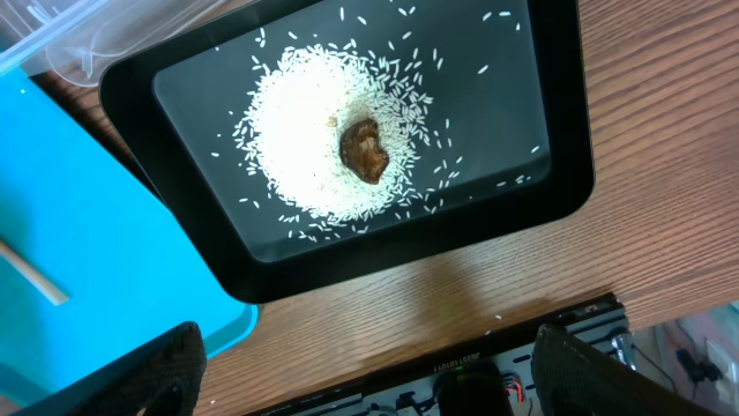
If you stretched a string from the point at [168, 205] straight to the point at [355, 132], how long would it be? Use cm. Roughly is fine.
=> The actual distance between the point at [168, 205] and the point at [355, 132] is close to 15 cm.
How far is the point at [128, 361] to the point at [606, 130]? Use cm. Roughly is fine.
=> Going straight from the point at [128, 361] to the point at [606, 130] covers 31 cm.
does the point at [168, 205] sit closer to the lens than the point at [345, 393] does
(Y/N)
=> Y
